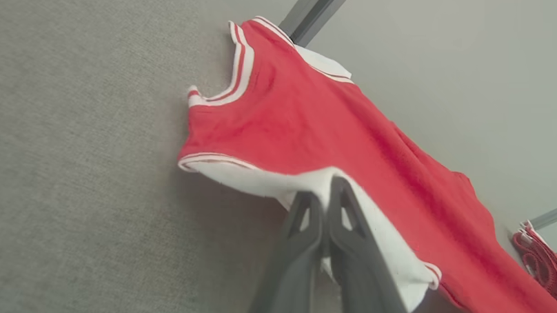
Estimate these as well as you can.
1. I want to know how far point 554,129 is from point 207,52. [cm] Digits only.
91.2
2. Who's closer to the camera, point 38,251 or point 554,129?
point 38,251
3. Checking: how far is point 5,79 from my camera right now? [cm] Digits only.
18.2
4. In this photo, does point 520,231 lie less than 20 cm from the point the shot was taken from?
no
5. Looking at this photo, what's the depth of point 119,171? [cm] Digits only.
18.8
